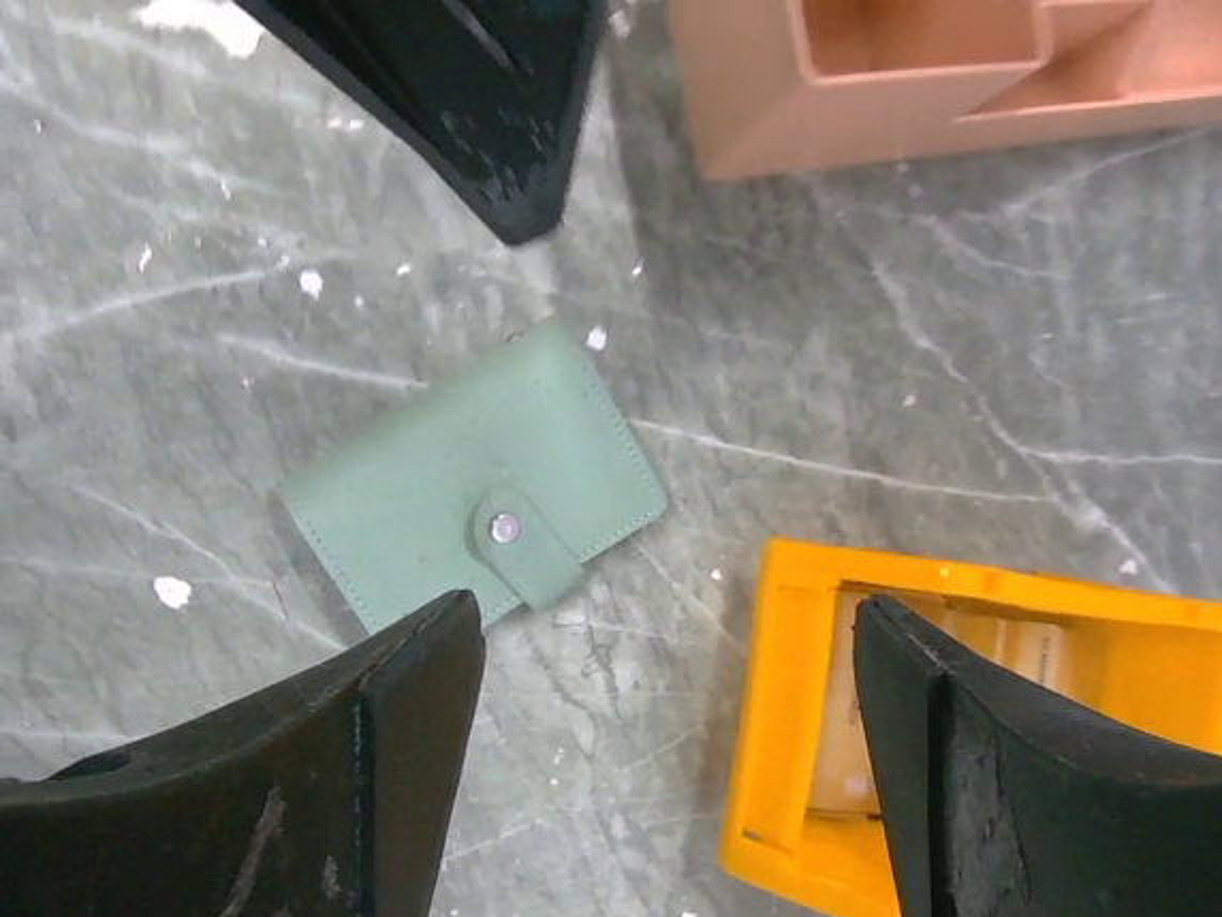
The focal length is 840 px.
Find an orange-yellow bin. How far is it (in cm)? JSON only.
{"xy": [1161, 661], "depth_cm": 32.9}
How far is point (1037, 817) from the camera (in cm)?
6.2
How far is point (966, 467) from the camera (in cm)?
35.5
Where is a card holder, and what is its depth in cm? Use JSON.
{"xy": [500, 479], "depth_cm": 27.5}
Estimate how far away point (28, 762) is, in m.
0.251
